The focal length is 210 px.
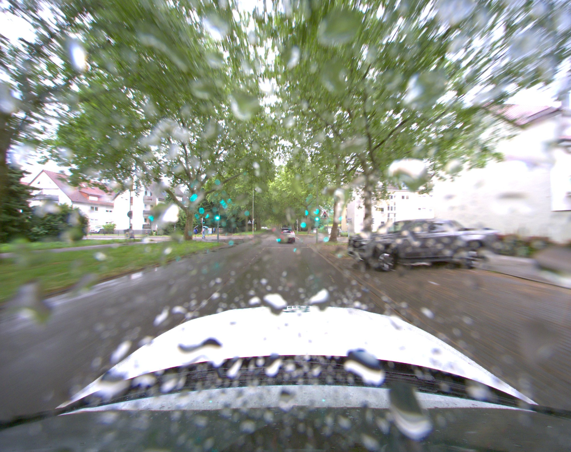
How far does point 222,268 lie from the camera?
8051mm

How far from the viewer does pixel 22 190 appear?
20.1 meters

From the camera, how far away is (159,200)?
143 ft

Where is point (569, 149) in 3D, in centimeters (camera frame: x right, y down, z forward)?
(1817, -484, 1388)

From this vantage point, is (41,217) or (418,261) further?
(41,217)

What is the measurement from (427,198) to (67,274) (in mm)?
55541

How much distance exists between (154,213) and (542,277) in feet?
165

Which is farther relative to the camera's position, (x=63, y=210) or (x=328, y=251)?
(x=63, y=210)

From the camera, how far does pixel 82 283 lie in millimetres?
5920

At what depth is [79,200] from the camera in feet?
150

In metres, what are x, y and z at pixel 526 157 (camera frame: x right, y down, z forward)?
(17.02, -4.76, 15.34)

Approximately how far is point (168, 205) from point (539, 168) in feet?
159

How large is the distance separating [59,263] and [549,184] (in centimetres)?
2669

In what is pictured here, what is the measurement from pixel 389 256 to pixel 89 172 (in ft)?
74.5

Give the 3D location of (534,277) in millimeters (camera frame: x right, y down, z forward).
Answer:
(6875, 1456, 6003)

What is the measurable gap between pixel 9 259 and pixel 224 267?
24.3 feet

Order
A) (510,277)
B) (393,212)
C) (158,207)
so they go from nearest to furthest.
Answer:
(510,277), (158,207), (393,212)

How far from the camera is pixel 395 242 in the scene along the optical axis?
24.0 ft

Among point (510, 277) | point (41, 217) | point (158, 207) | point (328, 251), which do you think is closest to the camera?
point (510, 277)

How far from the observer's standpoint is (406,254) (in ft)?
24.1

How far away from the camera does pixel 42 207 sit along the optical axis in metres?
21.2

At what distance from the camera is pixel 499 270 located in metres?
6.78

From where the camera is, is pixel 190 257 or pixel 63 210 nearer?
pixel 190 257
